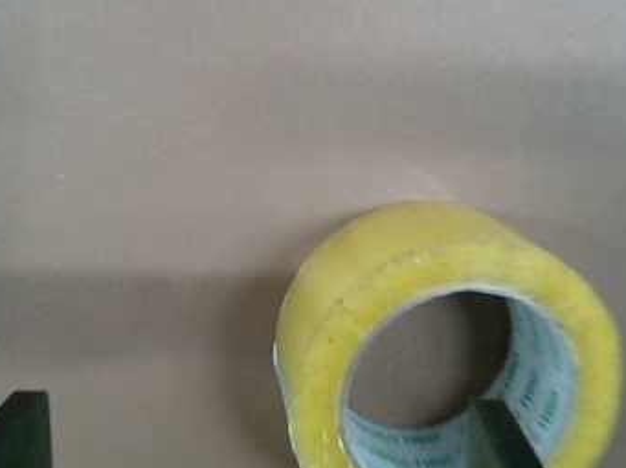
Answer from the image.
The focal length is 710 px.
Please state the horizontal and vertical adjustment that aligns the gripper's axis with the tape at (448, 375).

right 6.5 cm, then down 2.7 cm

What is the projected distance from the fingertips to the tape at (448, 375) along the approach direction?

about 10.6 cm

